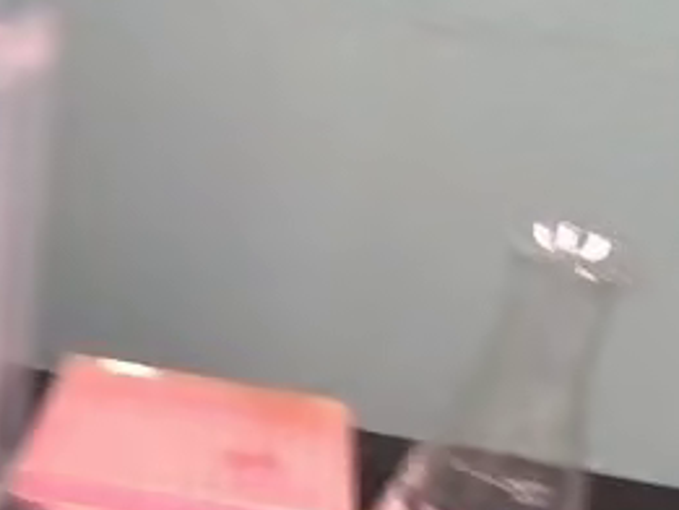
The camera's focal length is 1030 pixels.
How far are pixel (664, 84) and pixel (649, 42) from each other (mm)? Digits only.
32

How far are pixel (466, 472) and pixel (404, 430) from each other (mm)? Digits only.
505

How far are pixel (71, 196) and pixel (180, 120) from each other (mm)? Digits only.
105

